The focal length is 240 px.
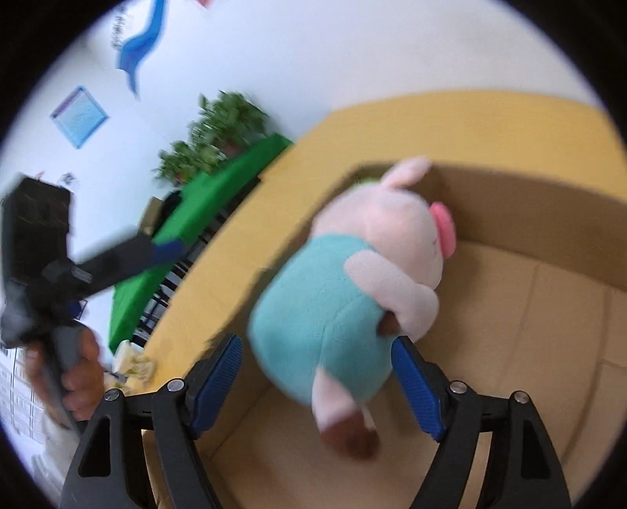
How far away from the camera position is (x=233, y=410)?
198 millimetres

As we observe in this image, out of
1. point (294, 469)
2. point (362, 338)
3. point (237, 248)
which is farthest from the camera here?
point (237, 248)

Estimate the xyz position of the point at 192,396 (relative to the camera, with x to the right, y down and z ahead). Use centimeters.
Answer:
(-4.1, 4.2, 6.6)

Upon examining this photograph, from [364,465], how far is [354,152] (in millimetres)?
477

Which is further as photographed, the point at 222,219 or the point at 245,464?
the point at 222,219

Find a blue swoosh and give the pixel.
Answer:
(141, 51)

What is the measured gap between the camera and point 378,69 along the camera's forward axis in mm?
504

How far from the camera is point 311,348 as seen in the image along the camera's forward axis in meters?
0.115

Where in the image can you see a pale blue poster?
(80, 117)

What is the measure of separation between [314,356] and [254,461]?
15.0 cm

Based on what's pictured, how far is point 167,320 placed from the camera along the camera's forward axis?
1.428 ft

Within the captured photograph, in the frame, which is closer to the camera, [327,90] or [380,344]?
[380,344]

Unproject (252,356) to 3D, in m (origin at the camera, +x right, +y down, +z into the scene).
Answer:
(-0.055, 0.076, 0.200)

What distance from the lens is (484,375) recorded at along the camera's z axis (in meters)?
0.122

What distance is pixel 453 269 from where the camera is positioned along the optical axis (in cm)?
18.0

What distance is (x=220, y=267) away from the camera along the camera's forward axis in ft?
1.397

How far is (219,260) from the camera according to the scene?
44.5 cm

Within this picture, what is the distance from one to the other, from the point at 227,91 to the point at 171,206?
737 millimetres

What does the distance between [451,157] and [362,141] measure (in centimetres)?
21.7
